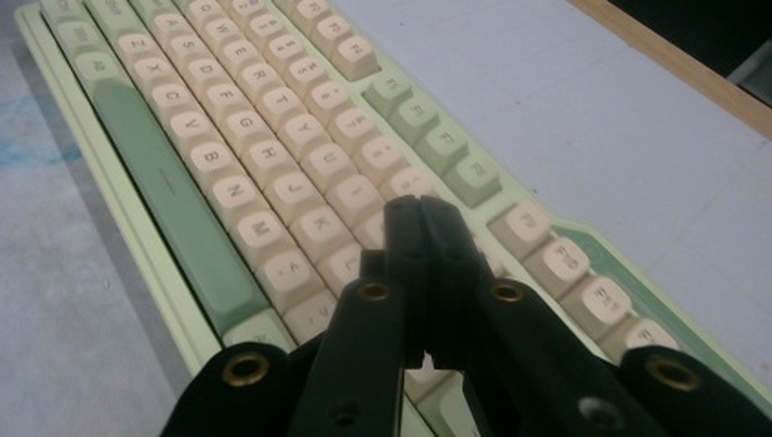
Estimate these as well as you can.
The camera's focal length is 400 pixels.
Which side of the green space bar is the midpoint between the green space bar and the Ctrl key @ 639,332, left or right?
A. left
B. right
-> B
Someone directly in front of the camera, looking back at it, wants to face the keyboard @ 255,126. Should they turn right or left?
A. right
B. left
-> A
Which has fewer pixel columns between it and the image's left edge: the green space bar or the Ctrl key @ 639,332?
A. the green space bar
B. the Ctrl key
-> A
